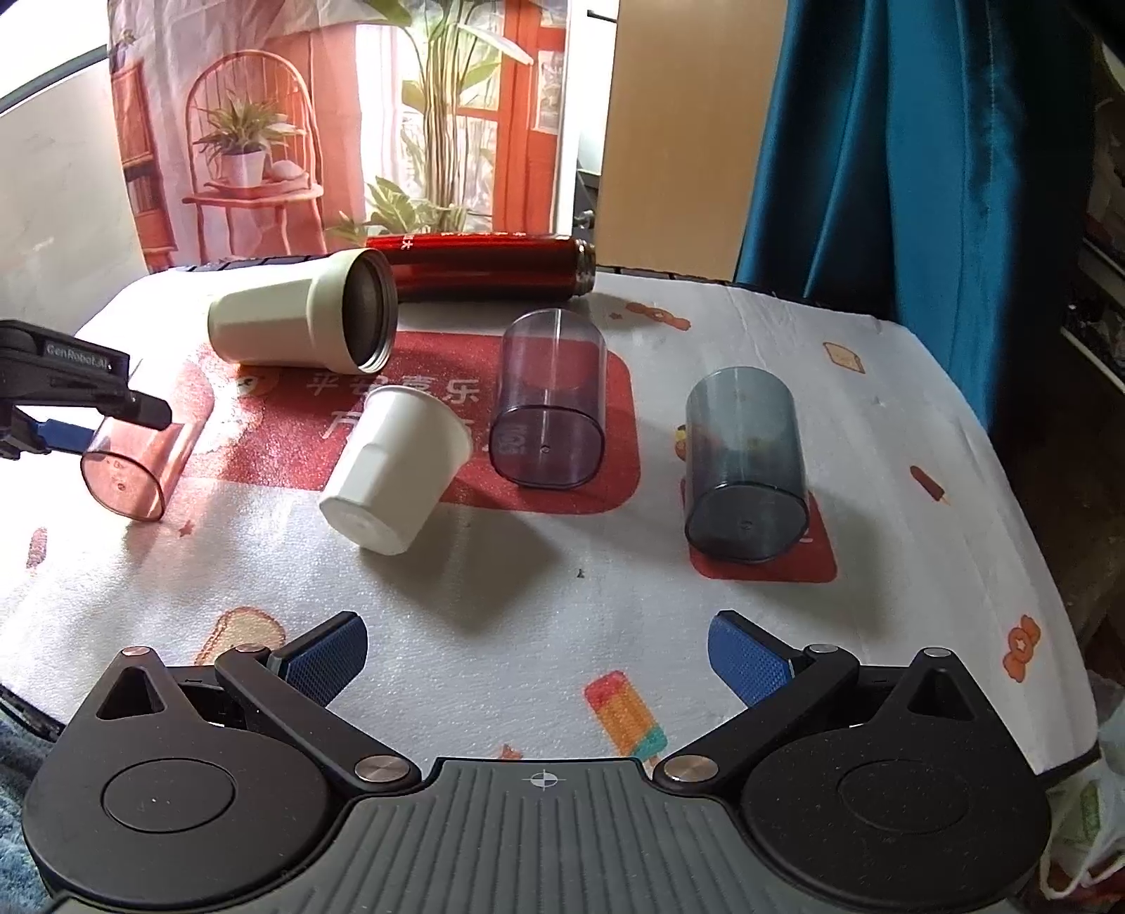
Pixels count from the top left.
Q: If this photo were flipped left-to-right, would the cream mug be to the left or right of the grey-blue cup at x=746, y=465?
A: Right
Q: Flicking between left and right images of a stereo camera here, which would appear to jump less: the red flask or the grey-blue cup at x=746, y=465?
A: The red flask
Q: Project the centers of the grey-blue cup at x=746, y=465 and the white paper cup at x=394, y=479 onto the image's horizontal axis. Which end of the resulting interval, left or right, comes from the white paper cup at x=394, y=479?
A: Left
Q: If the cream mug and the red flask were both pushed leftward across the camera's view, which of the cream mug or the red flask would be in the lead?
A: The cream mug
